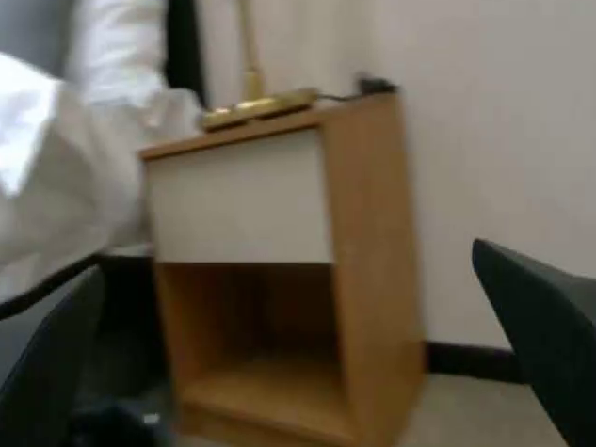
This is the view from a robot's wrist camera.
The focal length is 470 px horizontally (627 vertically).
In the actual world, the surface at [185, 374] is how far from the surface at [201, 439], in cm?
9.8cm.
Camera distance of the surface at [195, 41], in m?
1.109m.
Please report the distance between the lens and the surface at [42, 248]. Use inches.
27.0in.
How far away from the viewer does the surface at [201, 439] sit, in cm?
89.5cm.
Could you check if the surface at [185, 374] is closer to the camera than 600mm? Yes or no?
No.
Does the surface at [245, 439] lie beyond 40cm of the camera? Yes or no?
Yes.
